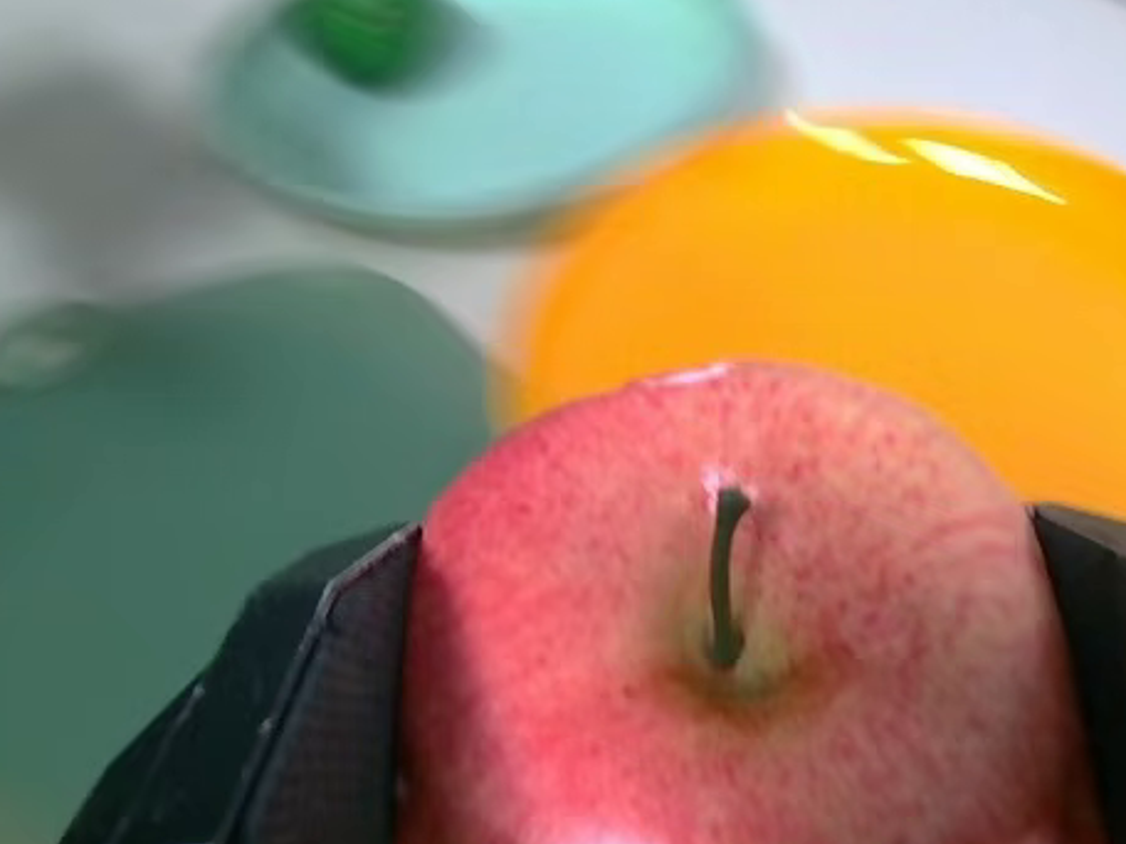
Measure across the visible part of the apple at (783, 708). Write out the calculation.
Physical span: about 5.9 cm
Opposite edges: (403, 708), (1075, 708)
Apparent span = 1075 - 403 = 672 px
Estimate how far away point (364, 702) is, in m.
0.079
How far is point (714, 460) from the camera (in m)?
0.098
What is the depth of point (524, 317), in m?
0.267
